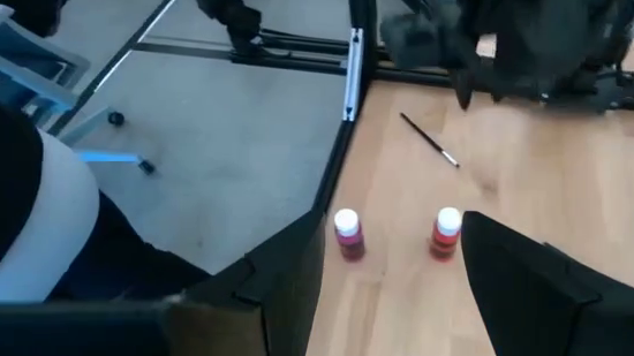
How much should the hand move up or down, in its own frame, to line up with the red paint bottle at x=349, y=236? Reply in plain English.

The gripper's vertical error to the red paint bottle at x=349, y=236, expressed in its own frame, is 7.0 in down.

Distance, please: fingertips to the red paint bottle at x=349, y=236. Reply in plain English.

Around 13.2 in to the red paint bottle at x=349, y=236.

